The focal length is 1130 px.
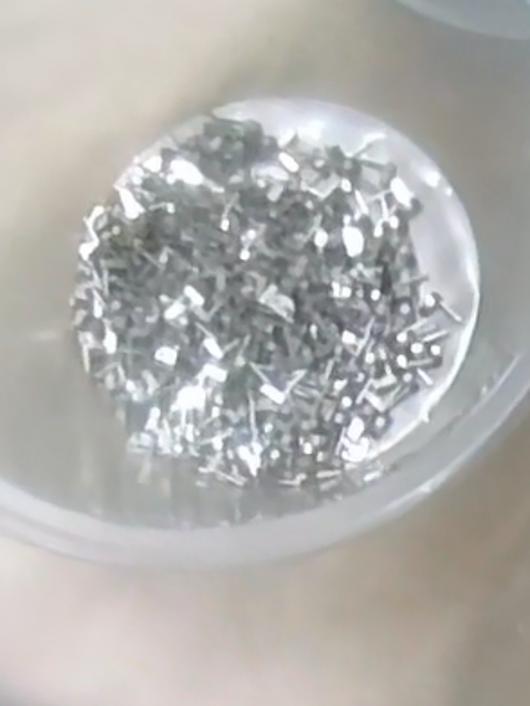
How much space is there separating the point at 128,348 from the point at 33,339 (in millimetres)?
23

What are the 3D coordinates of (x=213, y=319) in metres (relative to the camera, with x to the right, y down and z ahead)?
(-0.012, -0.008, 0.270)

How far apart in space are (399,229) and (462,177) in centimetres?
2.2

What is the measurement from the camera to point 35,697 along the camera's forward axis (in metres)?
0.259

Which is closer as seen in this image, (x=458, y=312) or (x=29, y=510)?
(x=29, y=510)

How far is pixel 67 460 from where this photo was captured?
267 mm

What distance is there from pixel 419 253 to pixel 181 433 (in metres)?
0.072

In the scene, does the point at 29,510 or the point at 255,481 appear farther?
the point at 255,481

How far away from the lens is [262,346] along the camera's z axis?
267 mm

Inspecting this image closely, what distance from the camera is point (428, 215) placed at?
275 millimetres

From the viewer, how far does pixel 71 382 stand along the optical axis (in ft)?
0.899

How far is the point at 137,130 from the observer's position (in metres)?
0.285

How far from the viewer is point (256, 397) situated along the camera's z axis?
26.6 centimetres

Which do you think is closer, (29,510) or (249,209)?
(29,510)

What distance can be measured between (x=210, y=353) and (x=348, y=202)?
5.1cm

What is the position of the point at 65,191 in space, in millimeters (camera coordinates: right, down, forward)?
(-49, -40, 285)

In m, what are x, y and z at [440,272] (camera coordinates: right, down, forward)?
(0.043, -0.020, 0.271)

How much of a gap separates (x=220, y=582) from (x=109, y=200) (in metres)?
0.099

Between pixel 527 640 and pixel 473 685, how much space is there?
15mm

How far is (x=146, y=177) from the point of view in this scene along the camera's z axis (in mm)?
286

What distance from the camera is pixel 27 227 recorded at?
0.281 metres
